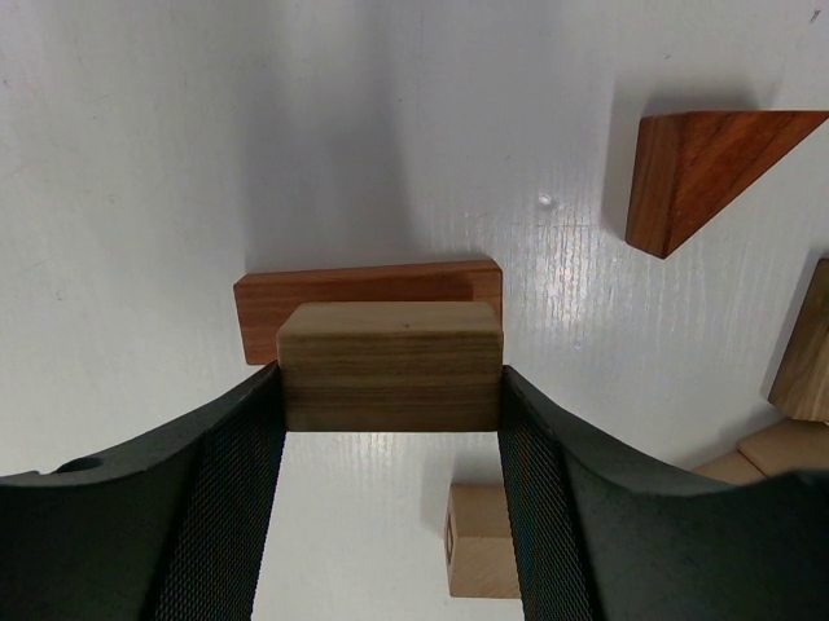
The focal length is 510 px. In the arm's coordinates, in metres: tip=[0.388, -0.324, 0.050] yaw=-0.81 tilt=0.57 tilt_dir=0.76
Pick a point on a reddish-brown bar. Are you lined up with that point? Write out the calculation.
Reddish-brown bar: pixel (369, 283)
Going straight down, the gripper lands at: (392, 374)
Gap right in the picture ≈ -0.009 m
Gap up in the picture ≈ 0.020 m
Picture right, in the arm's axes = (cos(yaw), sin(yaw)) = (cos(-0.81), sin(-0.81)) = (0.689, -0.724)
Picture up, in the arm's axes = (-sin(yaw), cos(yaw)) = (0.724, 0.689)
Move = gap right * picture right + gap up * picture up = -0.009 * (0.689, -0.724) + 0.020 * (0.724, 0.689) = (0.008, 0.020) m
Target = tip + move = (0.388, -0.324) + (0.008, 0.020) = (0.396, -0.304) m
Distance to move = sqrt(0.008^2 + 0.020^2) = 0.022 m
Lined up (within 0.02 m)? 0.022 >= 0.02, so no
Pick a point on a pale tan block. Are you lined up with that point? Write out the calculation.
Pale tan block: pixel (390, 356)
Going straight down, the gripper lands at: (392, 374)
Gap right in the picture ≈ 0.000 m
Gap up in the picture ≈ 0.012 m
Picture right, in the arm's axes = (cos(yaw), sin(yaw)) = (cos(-0.81), sin(-0.81)) = (0.689, -0.724)
Picture up, in the arm's axes = (-sin(yaw), cos(yaw)) = (0.724, 0.689)
Move = gap right * picture right + gap up * picture up = 0.000 * (0.689, -0.724) + 0.012 * (0.724, 0.689) = (0.009, 0.008) m
Target = tip + move = (0.388, -0.324) + (0.009, 0.008) = (0.397, -0.316) m
Distance to move = sqrt(0.009^2 + 0.008^2) = 0.012 m
Lined up (within 0.02 m)? 0.012 < 0.02, so yes
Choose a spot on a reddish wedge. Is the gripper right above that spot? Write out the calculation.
Reddish wedge: pixel (700, 161)
Going straight down, the gripper lands at: (392, 374)
Gap right in the picture ≈ 0.087 m
Gap up in the picture ≈ 0.061 m
Picture right, in the arm's axes = (cos(yaw), sin(yaw)) = (cos(-0.81), sin(-0.81)) = (0.689, -0.724)
Picture up, in the arm's axes = (-sin(yaw), cos(yaw)) = (0.724, 0.689)
Move = gap right * picture right + gap up * picture up = 0.087 * (0.689, -0.724) + 0.061 * (0.724, 0.689) = (0.104, -0.021) m
Target = tip + move = (0.388, -0.324) + (0.104, -0.021) = (0.492, -0.345) m
Distance to move = sqrt(0.104^2 + (-0.021)^2) = 0.106 m
Lined up (within 0.02 m)? 0.106 >= 0.02, so no
